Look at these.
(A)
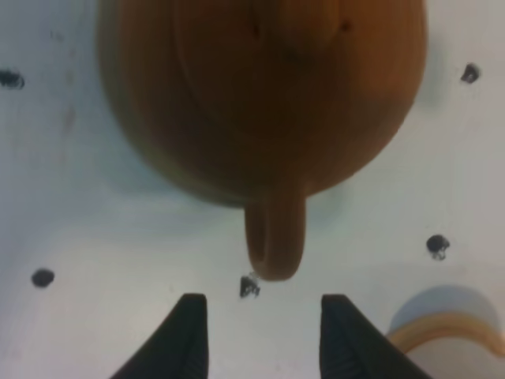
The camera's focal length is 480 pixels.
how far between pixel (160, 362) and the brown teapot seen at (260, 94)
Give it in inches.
2.5
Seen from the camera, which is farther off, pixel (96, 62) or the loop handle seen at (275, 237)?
pixel (96, 62)
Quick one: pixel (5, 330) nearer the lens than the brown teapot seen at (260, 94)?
No
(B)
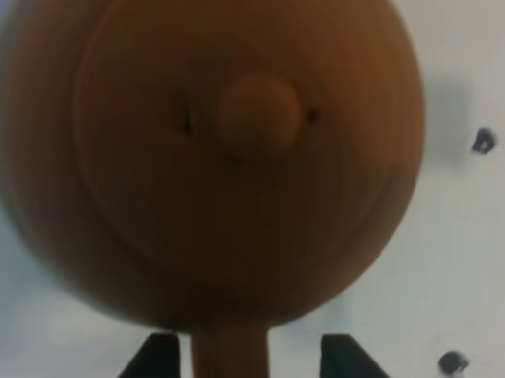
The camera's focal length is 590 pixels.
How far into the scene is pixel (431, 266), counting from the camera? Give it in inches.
7.2
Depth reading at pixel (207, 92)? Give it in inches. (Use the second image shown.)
4.2
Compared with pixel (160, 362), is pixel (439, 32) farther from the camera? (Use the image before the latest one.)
Yes
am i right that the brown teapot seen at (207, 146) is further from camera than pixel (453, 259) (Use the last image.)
No
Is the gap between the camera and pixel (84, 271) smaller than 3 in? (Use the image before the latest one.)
No
